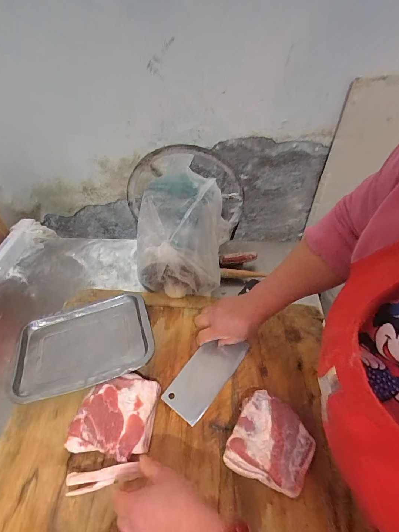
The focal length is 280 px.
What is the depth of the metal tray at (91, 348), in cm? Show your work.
Edges: (13, 370), (152, 329)
Physical size ≈ 28.0 cm
Apparent size = √((152 − 13)² + (370 − 329)²) = 145 px
Depth = focal length × physical size ÷ apparent size = 280 × 28.0 ÷ 145 = 54.1 cm
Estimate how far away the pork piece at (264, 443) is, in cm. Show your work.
Edges: (235, 424), (312, 459)
Physical size ≈ 12.7 cm
Apparent size = √((312 − 235)² + (459 − 424)²) = 85 px
Depth = focal length × physical size ÷ apparent size = 280 × 12.7 ÷ 85 = 41.8 cm
